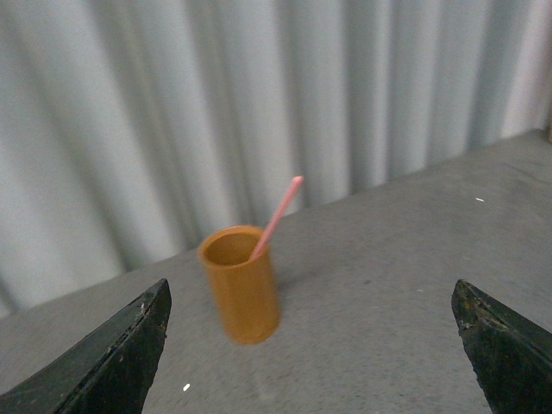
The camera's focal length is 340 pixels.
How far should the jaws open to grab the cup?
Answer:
7.2 centimetres
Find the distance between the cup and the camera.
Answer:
37.9 centimetres
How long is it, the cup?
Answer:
14.6 centimetres
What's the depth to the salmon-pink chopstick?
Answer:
34.9 centimetres
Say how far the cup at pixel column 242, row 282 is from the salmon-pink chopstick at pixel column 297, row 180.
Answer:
12.8 centimetres
